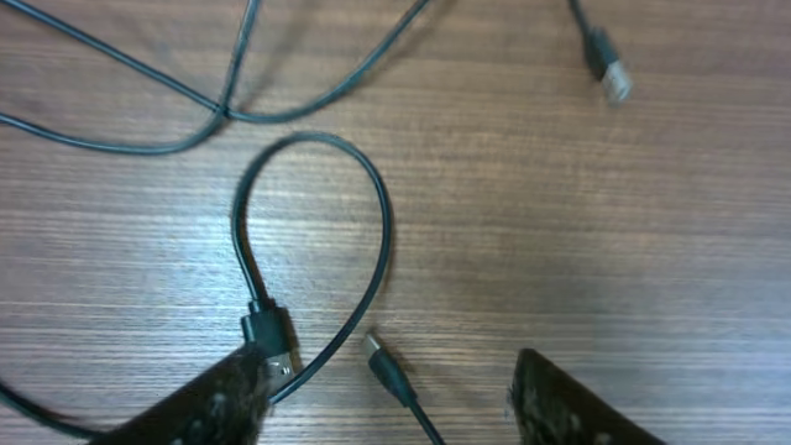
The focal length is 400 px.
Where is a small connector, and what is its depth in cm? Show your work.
Pixel: (265, 326)
Edges: (259, 304), (279, 387)
Apparent size = sqrt((279 - 259)^2 + (387 - 304)^2) = 85 px
Actual size ≈ 3.2 cm
Distance = focal length * actual size / apparent size = 400 * 3.2 / 85 = 15.1 cm
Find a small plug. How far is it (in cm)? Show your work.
Pixel: (602, 59)
Edges: (590, 33), (623, 100)
Apparent size = sqrt((623 - 590)^2 + (100 - 33)^2) = 75 px
Actual size ≈ 3.3 cm
Distance = focal length * actual size / apparent size = 400 * 3.3 / 75 = 17.6 cm
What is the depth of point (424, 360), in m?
0.157
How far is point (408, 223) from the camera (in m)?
0.164
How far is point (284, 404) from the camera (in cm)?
15.2
